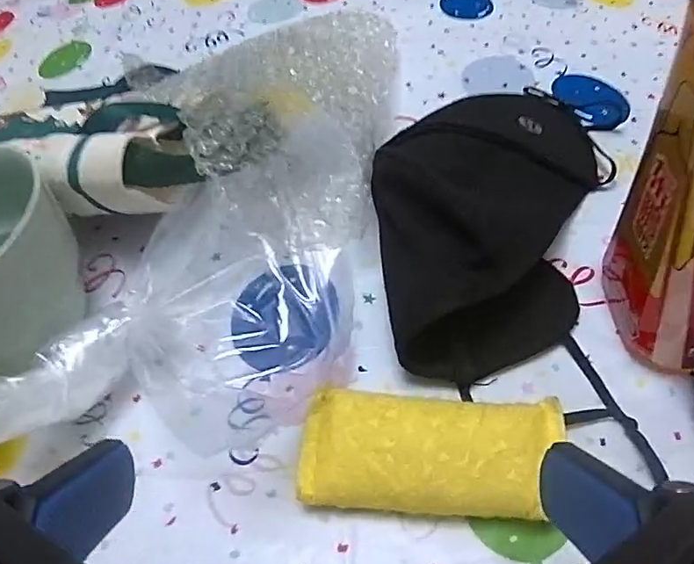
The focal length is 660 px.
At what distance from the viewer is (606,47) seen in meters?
0.38

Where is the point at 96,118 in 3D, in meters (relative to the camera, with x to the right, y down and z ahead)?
(-0.105, -0.069, 0.255)

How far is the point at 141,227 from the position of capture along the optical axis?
0.30 m

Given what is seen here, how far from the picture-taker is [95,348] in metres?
0.23

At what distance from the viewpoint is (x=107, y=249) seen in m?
0.30

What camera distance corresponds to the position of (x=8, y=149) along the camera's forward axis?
0.787ft

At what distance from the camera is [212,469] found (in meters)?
0.23

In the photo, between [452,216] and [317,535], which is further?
[452,216]

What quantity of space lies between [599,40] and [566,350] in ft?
0.81

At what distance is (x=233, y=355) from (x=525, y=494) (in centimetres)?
12.5

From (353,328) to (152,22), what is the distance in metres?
0.32

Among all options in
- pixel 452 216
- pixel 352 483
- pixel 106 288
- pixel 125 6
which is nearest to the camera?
pixel 352 483

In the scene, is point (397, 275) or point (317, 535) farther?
point (397, 275)

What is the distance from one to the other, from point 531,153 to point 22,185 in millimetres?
224

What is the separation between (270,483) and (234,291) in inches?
3.38

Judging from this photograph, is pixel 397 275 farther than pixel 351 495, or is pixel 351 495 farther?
pixel 397 275

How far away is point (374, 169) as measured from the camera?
0.27 m

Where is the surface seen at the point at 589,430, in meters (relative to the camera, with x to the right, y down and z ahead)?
(0.088, 0.054, 0.222)

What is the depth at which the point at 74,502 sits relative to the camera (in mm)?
108

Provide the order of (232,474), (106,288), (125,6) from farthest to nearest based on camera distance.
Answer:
(125,6) > (106,288) > (232,474)

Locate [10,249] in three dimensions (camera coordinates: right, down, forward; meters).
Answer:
(-0.116, -0.012, 0.206)

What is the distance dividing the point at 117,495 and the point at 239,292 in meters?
0.15

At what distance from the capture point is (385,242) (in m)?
0.27
